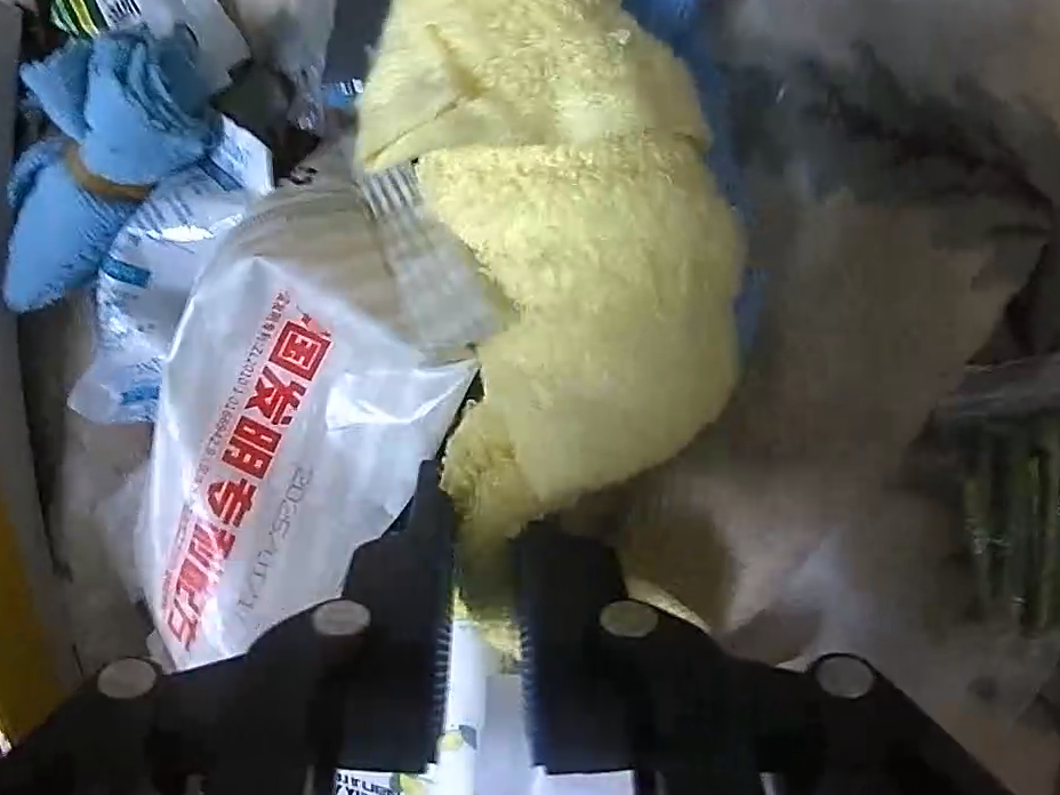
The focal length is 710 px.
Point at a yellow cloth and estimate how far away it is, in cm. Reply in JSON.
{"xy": [557, 133], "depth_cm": 9.7}
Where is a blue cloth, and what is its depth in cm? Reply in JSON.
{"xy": [126, 102], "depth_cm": 13.7}
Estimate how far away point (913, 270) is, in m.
0.123
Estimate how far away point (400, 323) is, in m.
0.112
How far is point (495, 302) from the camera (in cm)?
10.6
